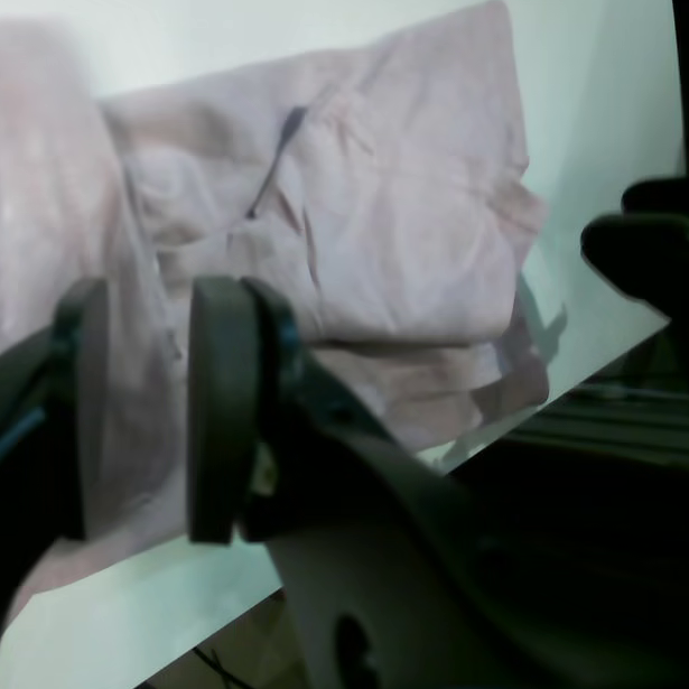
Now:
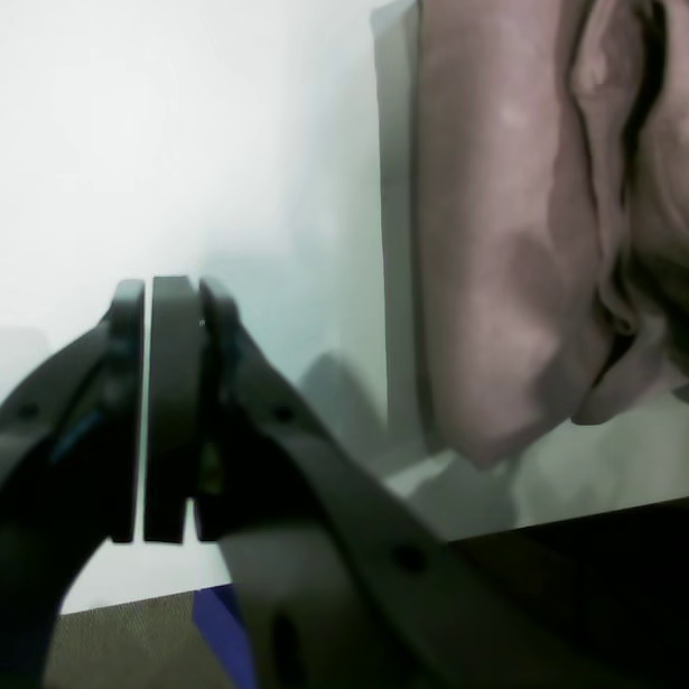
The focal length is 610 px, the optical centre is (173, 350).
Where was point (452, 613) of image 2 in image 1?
on the gripper
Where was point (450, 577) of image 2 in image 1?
on the gripper
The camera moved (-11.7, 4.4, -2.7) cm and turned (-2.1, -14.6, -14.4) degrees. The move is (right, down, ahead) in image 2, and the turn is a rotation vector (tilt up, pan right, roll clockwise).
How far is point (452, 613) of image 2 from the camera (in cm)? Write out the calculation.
In image 1: it moves with the camera, so can't triangulate
Depth ≈ 5.6 cm
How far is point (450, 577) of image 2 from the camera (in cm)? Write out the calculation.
In image 1: it moves with the camera, so can't triangulate
Depth ≈ 6.0 cm
